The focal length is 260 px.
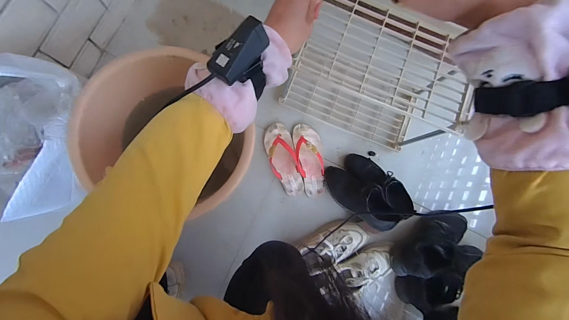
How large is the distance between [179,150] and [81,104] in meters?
0.37

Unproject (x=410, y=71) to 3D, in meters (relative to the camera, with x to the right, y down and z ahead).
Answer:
(0.312, -0.219, 0.648)

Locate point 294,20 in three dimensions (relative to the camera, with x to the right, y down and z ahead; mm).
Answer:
(13, -176, 330)

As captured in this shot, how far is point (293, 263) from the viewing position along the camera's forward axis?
1.681 ft

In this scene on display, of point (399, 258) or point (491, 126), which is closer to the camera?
point (491, 126)

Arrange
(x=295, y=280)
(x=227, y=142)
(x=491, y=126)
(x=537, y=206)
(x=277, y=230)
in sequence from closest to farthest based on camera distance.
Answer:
(x=537, y=206) < (x=491, y=126) < (x=227, y=142) < (x=295, y=280) < (x=277, y=230)

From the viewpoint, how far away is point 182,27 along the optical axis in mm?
865

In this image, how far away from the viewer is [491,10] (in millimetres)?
203

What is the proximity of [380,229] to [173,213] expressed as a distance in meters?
0.62

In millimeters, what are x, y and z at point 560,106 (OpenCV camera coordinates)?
(200, -38, 190)

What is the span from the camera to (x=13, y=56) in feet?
1.86

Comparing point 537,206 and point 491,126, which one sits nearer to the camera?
point 537,206

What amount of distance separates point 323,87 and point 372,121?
194mm

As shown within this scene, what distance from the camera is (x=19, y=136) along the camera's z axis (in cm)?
48.7

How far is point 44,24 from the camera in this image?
63.5 cm

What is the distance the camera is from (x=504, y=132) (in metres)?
0.21

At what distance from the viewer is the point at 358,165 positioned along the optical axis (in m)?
0.81

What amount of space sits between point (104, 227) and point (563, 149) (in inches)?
14.09

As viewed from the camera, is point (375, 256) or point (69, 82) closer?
point (69, 82)

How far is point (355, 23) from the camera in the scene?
0.59 meters

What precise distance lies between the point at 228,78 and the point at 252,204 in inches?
22.53

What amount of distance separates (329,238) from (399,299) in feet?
1.05

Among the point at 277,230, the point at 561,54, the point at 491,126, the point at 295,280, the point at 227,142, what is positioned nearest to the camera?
the point at 561,54
